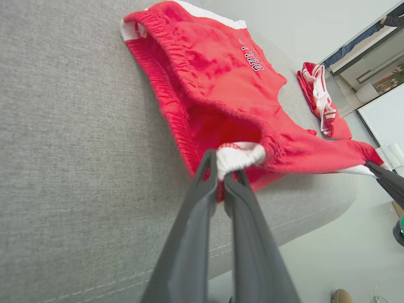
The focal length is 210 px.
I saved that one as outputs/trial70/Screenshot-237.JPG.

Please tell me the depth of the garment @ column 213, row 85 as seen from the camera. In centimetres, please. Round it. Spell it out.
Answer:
Twenty-two centimetres.
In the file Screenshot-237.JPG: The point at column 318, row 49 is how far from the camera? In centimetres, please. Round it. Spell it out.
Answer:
One hundred one centimetres.
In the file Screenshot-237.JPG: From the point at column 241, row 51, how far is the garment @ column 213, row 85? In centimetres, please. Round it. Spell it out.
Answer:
Fourteen centimetres.
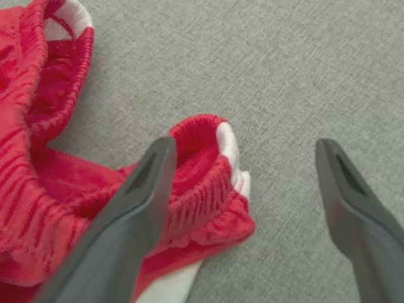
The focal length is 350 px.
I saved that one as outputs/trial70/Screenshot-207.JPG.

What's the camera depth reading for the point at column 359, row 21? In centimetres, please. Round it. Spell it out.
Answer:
Eighteen centimetres.
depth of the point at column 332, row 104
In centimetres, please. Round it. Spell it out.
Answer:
Sixteen centimetres.
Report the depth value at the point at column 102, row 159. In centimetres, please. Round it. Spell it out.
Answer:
Sixteen centimetres.
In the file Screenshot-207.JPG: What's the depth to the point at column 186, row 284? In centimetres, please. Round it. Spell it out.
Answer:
Thirteen centimetres.
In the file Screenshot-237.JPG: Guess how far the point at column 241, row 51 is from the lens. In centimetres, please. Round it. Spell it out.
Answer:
Thirty-two centimetres.
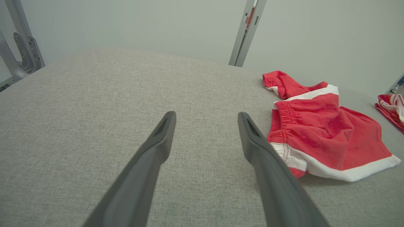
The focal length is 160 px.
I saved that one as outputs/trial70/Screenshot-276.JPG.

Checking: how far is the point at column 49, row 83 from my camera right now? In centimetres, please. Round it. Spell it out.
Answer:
Twenty-six centimetres.
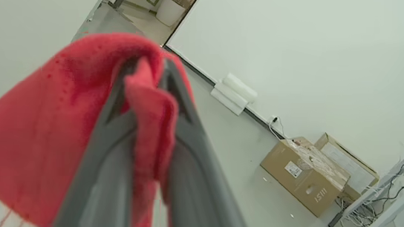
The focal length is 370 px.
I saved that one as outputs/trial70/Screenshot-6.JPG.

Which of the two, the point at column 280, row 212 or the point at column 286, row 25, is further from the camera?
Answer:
The point at column 286, row 25.
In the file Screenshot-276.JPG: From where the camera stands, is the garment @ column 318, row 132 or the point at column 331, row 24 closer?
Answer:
The garment @ column 318, row 132.
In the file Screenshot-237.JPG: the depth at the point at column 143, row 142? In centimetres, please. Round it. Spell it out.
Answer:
Sixteen centimetres.
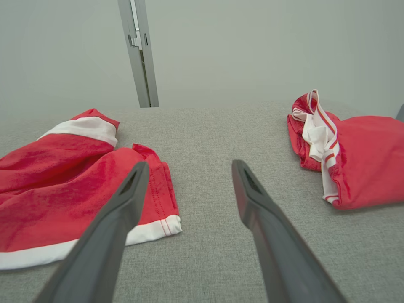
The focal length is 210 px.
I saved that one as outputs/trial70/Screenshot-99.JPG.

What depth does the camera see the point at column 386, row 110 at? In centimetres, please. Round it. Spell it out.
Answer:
Eighty-five centimetres.
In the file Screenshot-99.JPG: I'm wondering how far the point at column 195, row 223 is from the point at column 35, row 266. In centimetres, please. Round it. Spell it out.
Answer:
Sixteen centimetres.
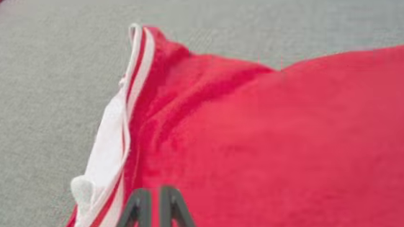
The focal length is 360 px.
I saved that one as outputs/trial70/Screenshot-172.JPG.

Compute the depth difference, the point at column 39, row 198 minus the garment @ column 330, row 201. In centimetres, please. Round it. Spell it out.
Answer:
Six centimetres.
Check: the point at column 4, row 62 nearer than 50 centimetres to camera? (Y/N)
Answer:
Y.
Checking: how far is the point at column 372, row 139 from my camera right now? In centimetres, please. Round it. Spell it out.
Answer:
Seventeen centimetres.
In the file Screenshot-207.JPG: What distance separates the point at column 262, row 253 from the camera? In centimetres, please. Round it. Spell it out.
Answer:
Fourteen centimetres.
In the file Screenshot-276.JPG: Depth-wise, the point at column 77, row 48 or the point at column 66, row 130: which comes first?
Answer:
The point at column 66, row 130.
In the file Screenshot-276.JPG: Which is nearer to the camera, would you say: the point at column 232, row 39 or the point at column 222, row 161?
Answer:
The point at column 222, row 161.
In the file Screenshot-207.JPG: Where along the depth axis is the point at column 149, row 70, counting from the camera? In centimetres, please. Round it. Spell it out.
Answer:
Eighteen centimetres.
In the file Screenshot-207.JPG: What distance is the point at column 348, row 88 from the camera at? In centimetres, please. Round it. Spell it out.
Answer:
Sixteen centimetres.
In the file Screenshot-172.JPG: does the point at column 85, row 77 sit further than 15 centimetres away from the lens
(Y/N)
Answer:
Y.
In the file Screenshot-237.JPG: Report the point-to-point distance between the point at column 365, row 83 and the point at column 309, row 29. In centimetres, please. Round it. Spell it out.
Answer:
Three hundred thirty centimetres.
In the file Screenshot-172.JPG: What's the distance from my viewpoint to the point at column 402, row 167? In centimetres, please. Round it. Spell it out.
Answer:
Sixteen centimetres.
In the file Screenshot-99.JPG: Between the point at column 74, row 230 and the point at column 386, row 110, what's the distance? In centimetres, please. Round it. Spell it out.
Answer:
One hundred nine centimetres.
